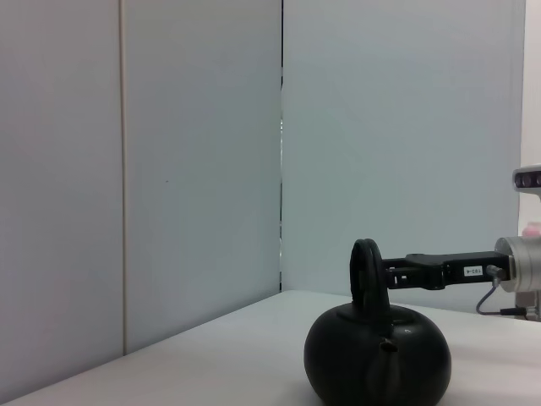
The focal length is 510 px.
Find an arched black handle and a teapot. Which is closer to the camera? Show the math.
Arched black handle: at (367, 272), depth: about 46.3 cm
Teapot: at (374, 353), depth: about 41.3 cm
Compare the depths: 41.3 < 46.3
Closer to the camera: teapot
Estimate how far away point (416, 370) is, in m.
0.42
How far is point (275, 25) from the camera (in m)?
0.95
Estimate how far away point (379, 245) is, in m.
0.91
